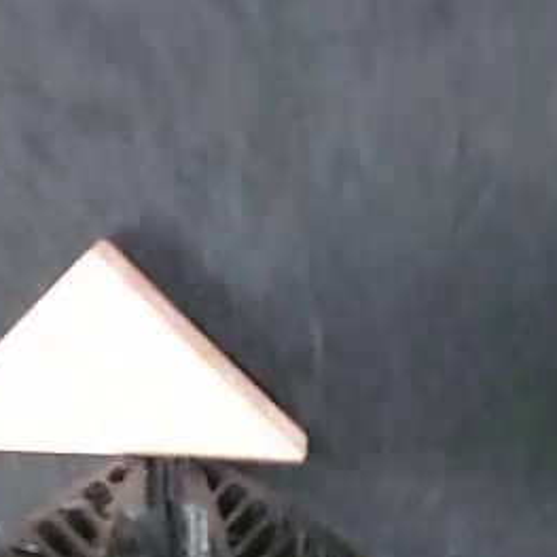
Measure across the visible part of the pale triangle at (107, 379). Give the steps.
Real size ≈ 2.6 cm
Endpoints: (105, 454), (113, 244)
Size in the image = √((113 − 105)² + (454 − 244)²) = 210 px
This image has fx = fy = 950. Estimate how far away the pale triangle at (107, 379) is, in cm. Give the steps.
Depth = focal length × real size ÷ size in the image = 950 × 2.6 ÷ 210 = 11.8 cm
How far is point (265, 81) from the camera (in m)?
0.102
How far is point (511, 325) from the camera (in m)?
0.114
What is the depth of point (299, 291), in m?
0.113
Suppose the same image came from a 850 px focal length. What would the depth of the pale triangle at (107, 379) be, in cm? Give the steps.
Depth = focal length × real size ÷ size in the image = 850 × 2.6 ÷ 210 = 10.5 cm
